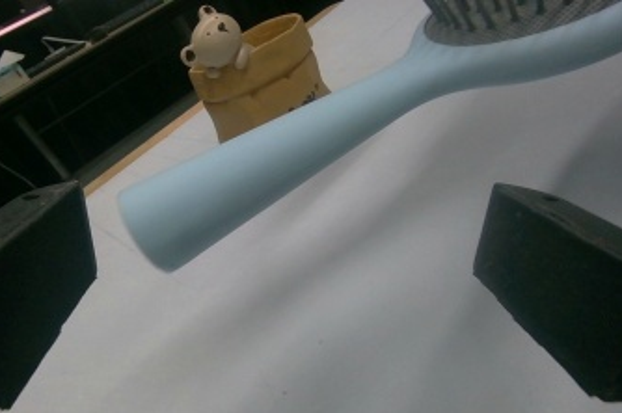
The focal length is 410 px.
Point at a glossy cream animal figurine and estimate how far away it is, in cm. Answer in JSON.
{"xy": [216, 49], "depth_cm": 20.9}
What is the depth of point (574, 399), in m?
0.108
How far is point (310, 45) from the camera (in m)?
0.239
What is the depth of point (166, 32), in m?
1.683
